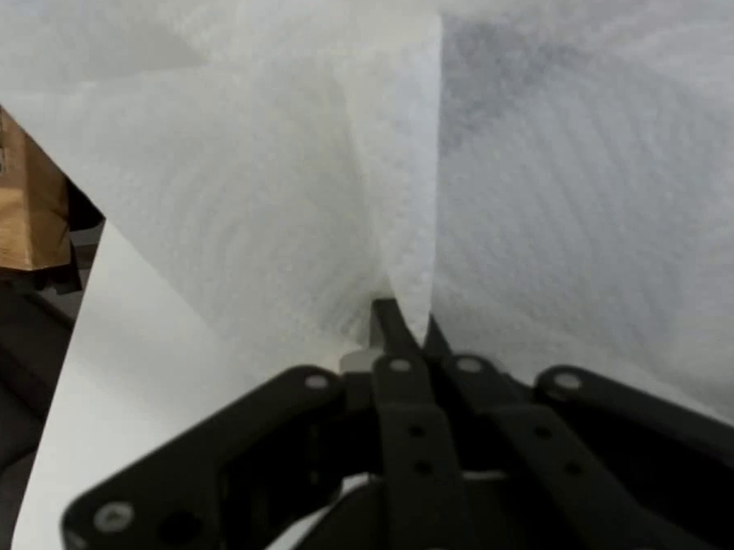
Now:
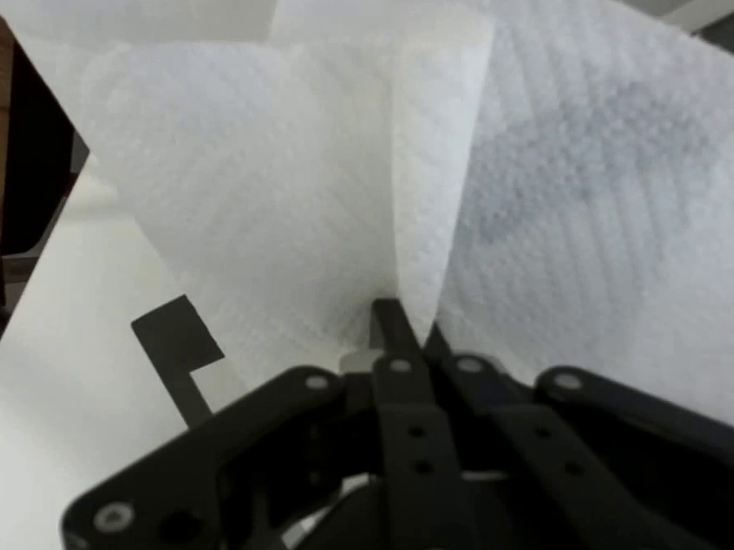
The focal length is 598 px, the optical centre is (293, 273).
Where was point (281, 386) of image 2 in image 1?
on the gripper
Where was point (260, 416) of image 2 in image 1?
on the gripper
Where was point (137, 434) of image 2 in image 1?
[225, 380]
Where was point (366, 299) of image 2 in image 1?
moved
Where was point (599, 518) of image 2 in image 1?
on the gripper
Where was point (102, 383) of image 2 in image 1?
[184, 332]
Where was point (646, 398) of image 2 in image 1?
on the gripper
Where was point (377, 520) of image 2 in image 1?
on the gripper
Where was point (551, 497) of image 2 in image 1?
on the gripper
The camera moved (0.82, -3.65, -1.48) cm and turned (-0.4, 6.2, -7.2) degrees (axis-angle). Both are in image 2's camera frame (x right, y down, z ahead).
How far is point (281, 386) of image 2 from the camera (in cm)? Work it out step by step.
In image 1: it moves with the camera, so can't triangulate
Depth by eye ≈ 11.8 cm
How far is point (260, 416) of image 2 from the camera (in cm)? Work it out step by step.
In image 1: it moves with the camera, so can't triangulate
Depth by eye ≈ 10.9 cm
